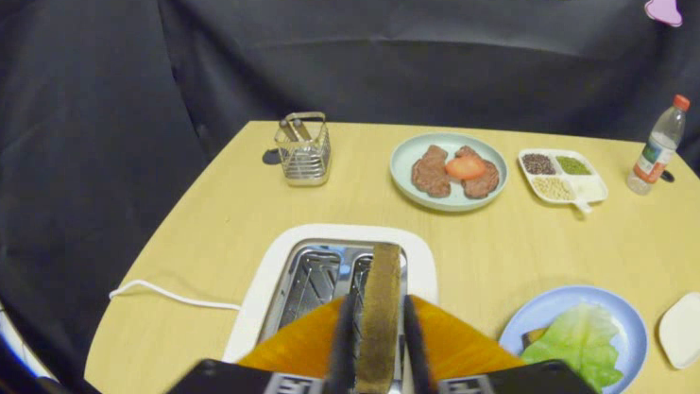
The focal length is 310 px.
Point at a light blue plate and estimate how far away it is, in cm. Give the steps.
Location: (409, 151)
Edges: (390, 171), (508, 171)
Size in the image = 508 - 390 = 118 px
Physical size ≈ 21.2 cm
Distance = focal length * physical size / size in the image = 310 * 21.2 / 118 = 55.7 cm
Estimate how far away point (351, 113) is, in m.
0.788
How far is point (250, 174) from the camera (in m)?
0.538
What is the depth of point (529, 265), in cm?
36.6
